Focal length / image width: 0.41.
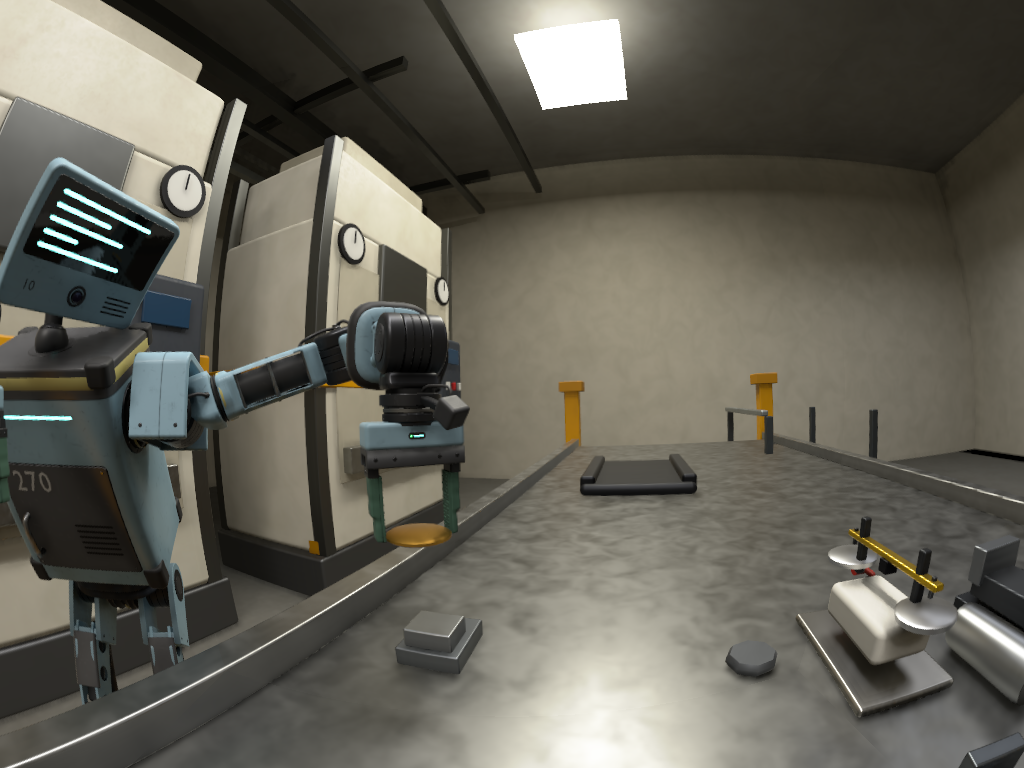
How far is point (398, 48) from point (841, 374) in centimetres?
723.3

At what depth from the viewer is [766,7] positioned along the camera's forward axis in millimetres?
2495

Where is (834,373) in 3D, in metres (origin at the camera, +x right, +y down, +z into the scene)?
(4.786, -0.156, 5.020)

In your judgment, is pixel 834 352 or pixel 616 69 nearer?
pixel 616 69

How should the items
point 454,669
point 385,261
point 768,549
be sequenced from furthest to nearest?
point 385,261, point 768,549, point 454,669

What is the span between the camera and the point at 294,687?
33.6cm

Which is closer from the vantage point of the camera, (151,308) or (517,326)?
(151,308)

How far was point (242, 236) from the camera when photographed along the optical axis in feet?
8.730

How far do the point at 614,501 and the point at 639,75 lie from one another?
5.068 m

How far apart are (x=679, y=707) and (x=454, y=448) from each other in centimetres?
36.9

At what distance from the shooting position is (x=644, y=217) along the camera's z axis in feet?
19.375

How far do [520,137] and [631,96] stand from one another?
176.1 cm

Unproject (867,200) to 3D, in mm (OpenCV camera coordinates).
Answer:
(5896, -3043, 4800)

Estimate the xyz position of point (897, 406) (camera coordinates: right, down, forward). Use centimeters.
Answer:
(599.5, 35.0, 465.2)

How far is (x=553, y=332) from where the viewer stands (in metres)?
6.250

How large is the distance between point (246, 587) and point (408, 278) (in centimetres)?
255.3

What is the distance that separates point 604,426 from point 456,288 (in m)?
3.194

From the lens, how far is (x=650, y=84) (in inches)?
162.82

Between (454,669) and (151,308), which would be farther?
(151,308)

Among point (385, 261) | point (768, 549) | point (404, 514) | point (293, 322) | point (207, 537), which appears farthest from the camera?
point (404, 514)

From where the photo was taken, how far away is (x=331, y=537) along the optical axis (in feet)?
7.341

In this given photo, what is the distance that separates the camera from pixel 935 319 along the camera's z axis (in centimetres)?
441.8

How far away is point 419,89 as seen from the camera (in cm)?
424.6
